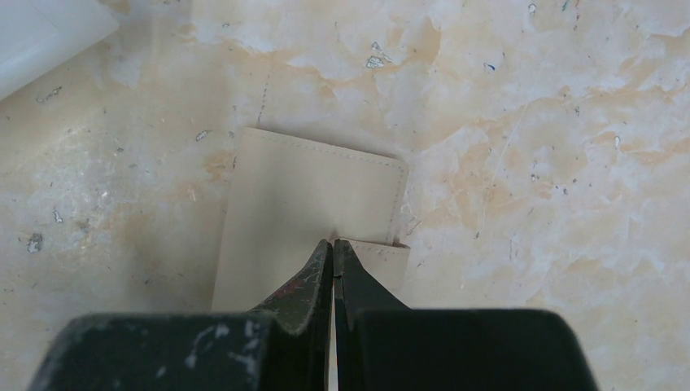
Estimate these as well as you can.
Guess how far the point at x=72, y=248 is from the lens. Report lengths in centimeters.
The camera is 15.5 centimeters from the point at x=72, y=248.
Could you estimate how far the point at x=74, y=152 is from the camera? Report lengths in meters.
Roughly 0.150 meters.
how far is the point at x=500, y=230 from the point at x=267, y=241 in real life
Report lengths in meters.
I'd say 0.120 meters.
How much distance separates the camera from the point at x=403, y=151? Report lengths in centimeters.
17.1 centimeters.
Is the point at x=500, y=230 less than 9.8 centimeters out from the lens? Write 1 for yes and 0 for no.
0
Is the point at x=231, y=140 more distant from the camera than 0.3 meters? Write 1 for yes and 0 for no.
0
